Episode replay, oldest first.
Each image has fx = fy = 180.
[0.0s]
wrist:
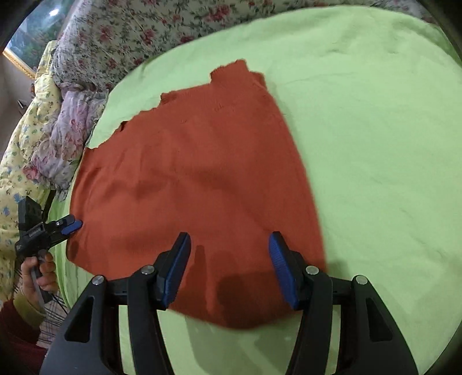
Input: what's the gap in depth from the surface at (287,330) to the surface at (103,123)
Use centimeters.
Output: 29.8 centimetres
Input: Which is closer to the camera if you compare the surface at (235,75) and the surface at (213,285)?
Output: the surface at (213,285)
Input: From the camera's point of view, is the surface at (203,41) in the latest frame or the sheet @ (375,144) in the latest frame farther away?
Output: the surface at (203,41) in the latest frame
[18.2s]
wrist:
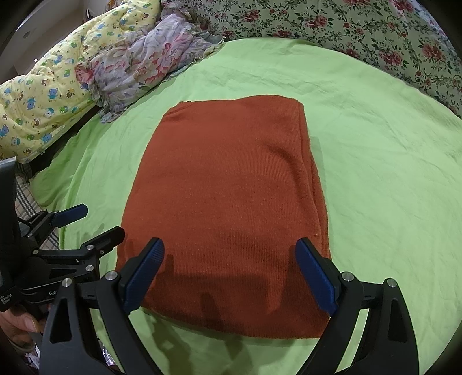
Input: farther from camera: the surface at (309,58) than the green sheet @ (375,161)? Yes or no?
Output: yes
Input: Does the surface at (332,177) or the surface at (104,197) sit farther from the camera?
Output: the surface at (104,197)
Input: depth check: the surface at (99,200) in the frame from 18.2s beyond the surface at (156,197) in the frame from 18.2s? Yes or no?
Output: yes
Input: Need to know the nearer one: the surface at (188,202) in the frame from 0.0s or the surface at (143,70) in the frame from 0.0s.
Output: the surface at (188,202) in the frame from 0.0s
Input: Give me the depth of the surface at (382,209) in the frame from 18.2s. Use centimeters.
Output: 15.3 centimetres
